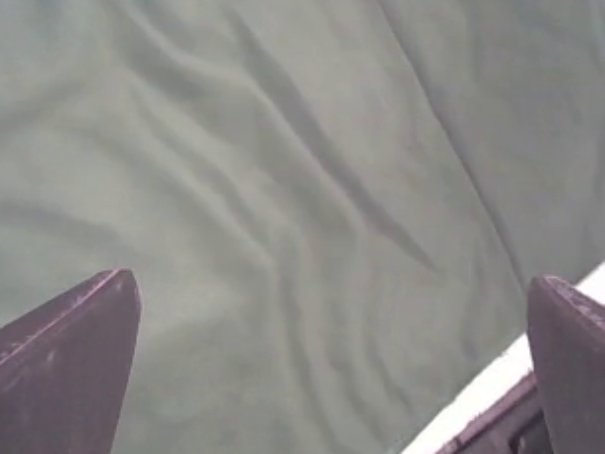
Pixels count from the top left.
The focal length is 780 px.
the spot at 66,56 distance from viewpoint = 331 mm
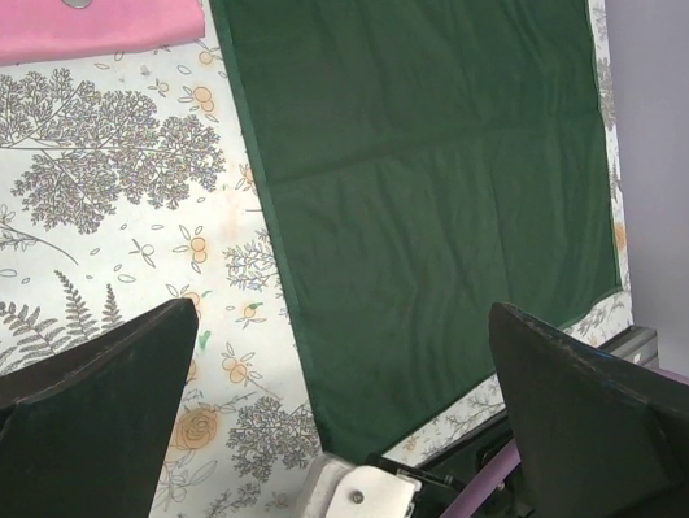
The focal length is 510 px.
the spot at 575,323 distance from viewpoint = 599 mm
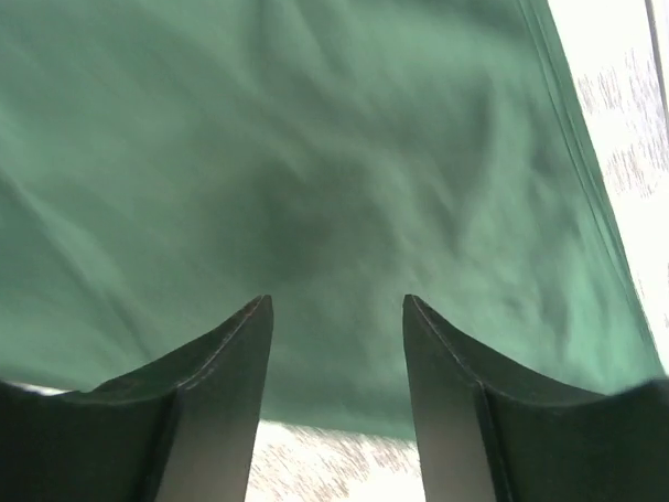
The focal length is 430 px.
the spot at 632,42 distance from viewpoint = 203 mm
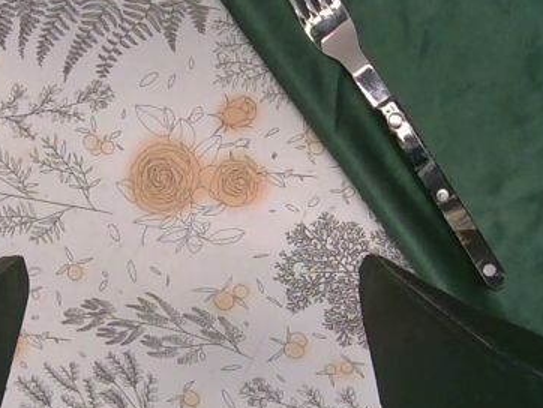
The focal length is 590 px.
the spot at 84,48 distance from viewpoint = 333 mm
